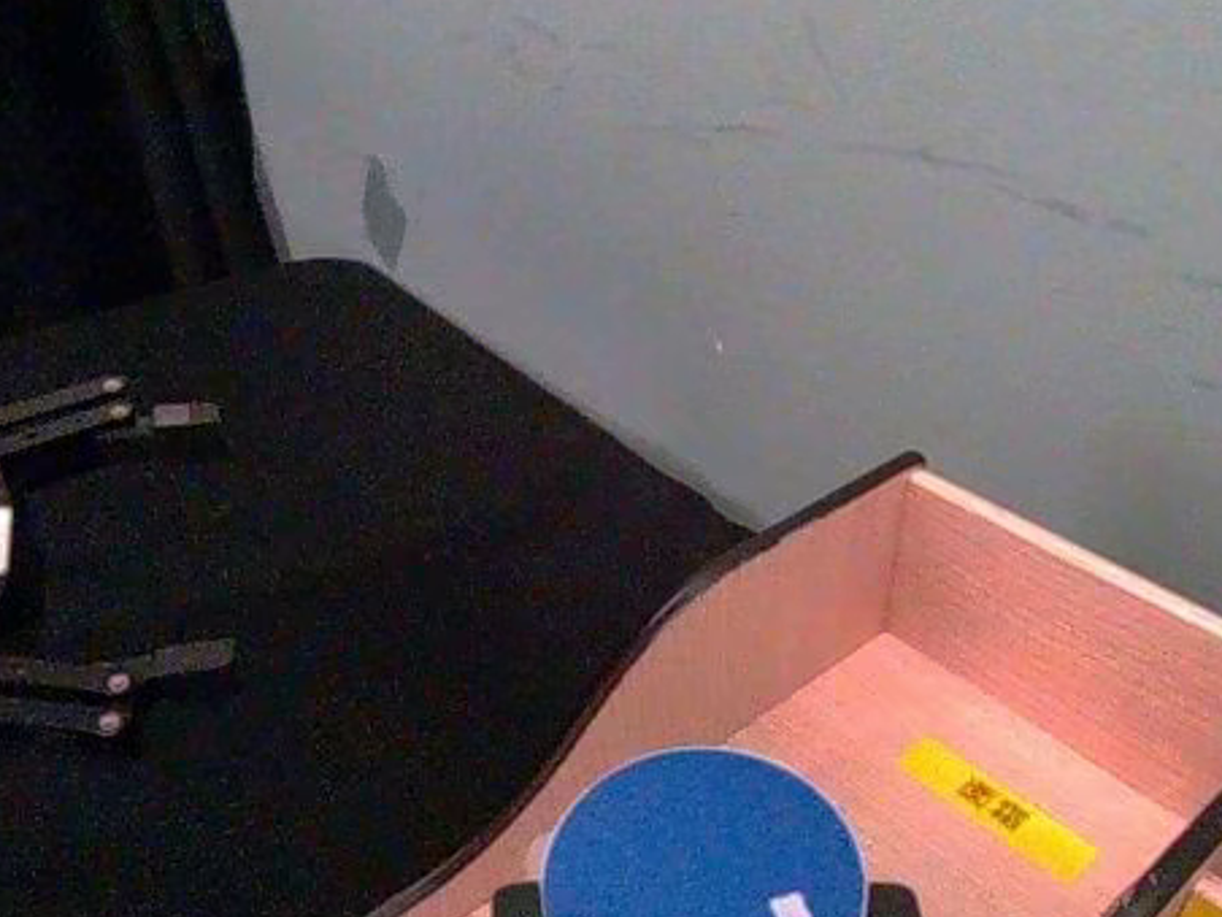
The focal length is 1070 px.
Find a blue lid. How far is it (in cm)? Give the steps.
Position in the image: (701, 872)
Endpoints: (542, 889), (863, 889)
Apparent size = 863 − 542 = 321 px
True size ≈ 4.4 cm
Depth = focal length × true size ÷ apparent size = 1070 × 4.4 ÷ 321 = 14.7 cm
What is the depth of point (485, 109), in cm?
53.3
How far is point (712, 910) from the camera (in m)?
0.145
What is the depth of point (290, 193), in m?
0.815
